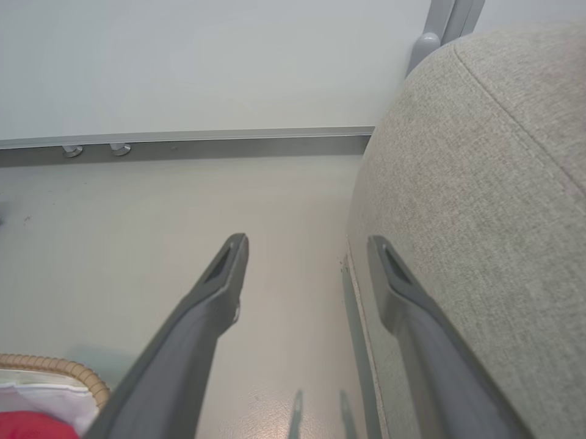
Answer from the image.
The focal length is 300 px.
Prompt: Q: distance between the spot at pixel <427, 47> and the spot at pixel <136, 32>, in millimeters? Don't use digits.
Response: Four hundred eighteen millimetres.

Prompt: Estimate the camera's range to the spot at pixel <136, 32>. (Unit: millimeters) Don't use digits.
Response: Four hundred thirteen millimetres.

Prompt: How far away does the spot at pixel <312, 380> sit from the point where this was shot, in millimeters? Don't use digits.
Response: Three hundred fifty-six millimetres.

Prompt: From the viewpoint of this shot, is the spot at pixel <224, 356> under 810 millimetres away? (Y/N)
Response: Y.

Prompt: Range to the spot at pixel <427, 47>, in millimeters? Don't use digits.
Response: Four hundred thirty-one millimetres.

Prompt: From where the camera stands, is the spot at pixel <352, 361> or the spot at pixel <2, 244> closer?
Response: The spot at pixel <352, 361>.

